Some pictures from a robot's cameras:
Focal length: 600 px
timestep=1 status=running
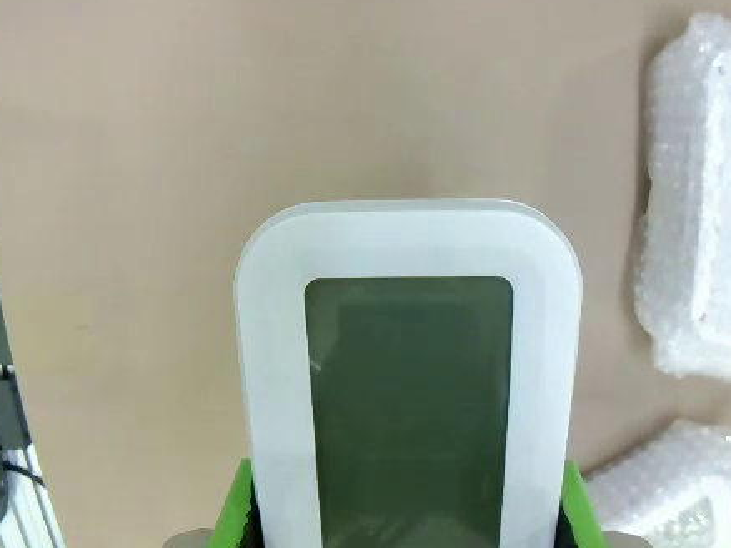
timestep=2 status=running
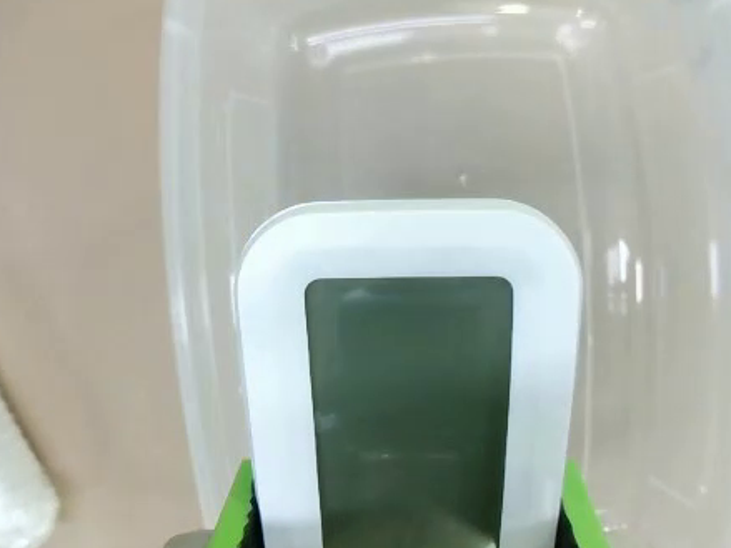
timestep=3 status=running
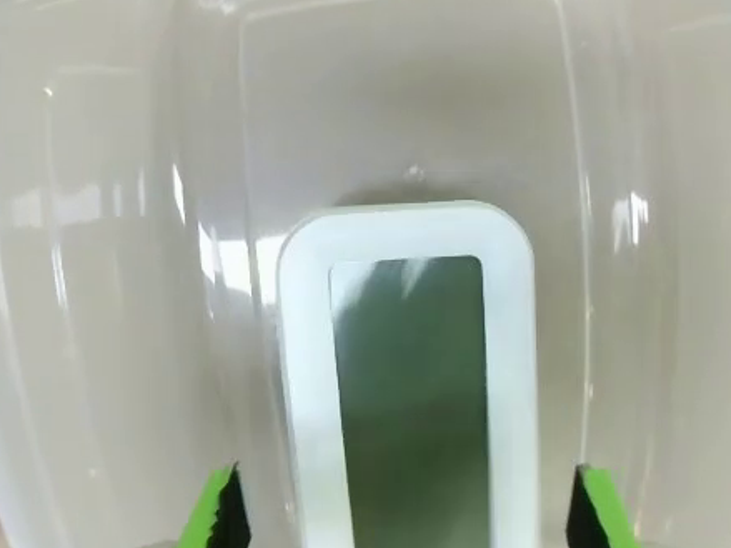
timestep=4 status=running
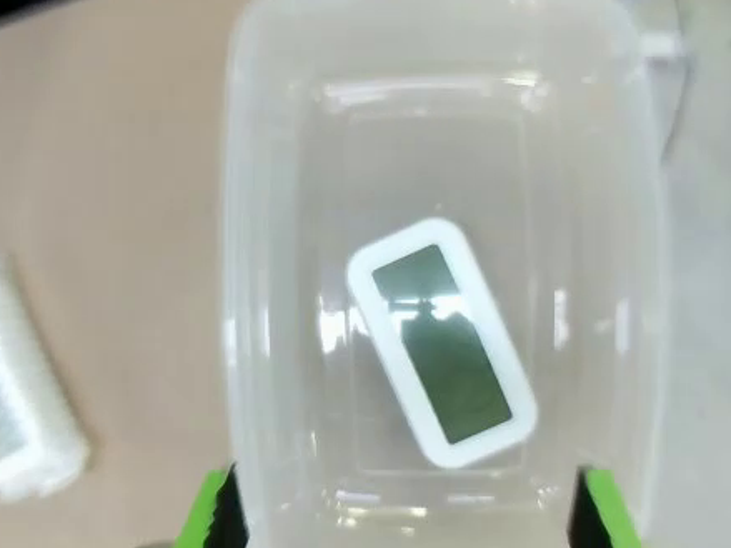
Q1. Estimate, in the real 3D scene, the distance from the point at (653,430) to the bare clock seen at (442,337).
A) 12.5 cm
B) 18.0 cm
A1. A)

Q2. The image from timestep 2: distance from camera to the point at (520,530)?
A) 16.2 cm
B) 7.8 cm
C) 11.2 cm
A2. C)

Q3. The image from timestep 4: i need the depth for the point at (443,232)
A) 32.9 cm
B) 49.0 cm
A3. A)

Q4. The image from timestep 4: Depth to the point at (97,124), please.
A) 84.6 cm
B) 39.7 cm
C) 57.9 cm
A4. B)

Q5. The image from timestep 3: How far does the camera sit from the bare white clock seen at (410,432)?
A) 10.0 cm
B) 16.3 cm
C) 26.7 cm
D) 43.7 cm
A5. B)

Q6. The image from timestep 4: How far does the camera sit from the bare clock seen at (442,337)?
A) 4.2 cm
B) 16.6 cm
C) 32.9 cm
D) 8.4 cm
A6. C)

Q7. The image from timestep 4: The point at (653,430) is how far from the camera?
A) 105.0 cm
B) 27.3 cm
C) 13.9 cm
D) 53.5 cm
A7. B)

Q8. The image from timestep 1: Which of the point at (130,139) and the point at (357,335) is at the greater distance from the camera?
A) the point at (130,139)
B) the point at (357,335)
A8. A)

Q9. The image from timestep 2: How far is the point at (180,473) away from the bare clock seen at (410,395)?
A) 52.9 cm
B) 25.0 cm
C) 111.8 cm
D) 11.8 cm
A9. B)

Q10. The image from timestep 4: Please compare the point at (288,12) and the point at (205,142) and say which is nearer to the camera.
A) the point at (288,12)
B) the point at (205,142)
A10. A)

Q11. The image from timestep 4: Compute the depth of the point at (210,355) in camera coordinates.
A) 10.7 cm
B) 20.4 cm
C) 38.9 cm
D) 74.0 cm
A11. C)

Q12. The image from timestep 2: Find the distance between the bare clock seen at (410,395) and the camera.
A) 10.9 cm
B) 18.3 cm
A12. A)

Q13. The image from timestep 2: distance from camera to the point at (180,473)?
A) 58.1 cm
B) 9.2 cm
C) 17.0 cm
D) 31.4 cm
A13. D)

